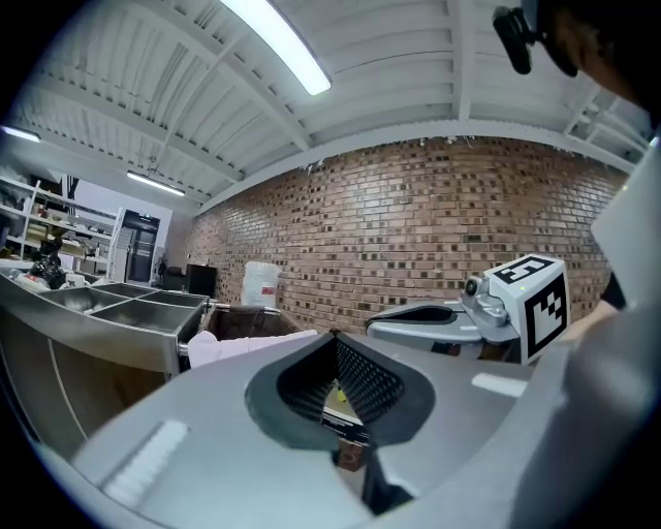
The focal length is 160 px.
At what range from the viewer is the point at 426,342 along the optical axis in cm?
10.5

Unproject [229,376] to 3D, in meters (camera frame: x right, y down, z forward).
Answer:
(-0.044, 0.051, 0.048)

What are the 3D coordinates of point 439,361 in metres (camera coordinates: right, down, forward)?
(0.051, 0.052, 0.059)

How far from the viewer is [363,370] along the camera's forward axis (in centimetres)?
7.3

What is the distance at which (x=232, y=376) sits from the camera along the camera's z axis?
4.9 centimetres

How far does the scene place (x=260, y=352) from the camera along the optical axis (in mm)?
74

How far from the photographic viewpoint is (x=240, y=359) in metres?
0.064

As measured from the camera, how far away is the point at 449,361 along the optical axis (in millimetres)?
57

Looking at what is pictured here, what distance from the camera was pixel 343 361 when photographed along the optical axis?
0.303 ft

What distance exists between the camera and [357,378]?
76 mm

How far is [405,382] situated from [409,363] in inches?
0.67

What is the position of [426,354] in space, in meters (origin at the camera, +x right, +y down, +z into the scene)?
(0.049, 0.053, 0.068)

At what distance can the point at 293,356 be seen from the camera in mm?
72
